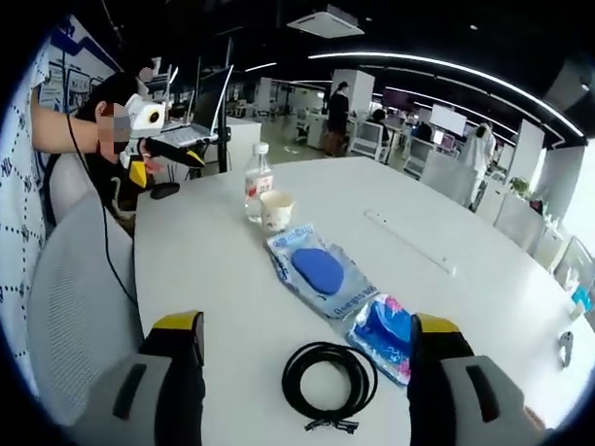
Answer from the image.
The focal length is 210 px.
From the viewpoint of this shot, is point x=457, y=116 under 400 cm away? Yes
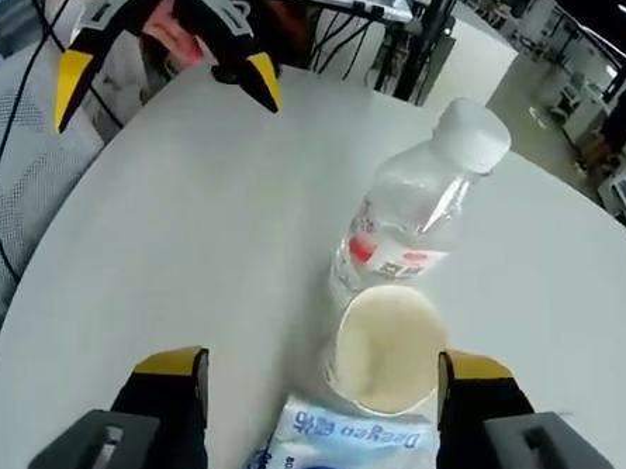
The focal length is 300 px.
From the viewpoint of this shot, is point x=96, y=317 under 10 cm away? No
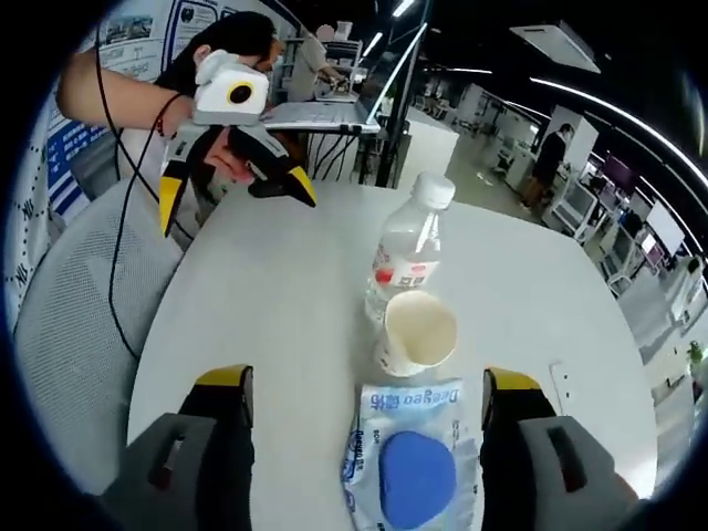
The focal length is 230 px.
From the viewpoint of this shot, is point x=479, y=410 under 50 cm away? Yes
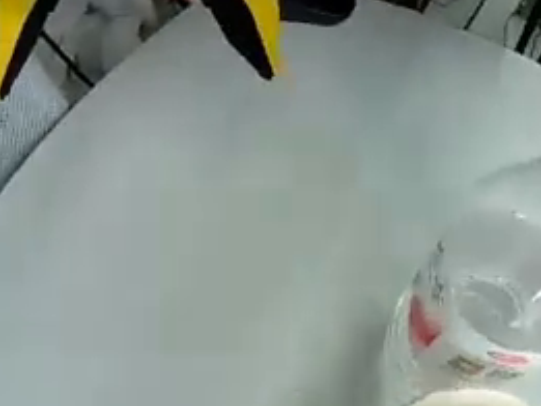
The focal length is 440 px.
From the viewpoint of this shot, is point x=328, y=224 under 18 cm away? No
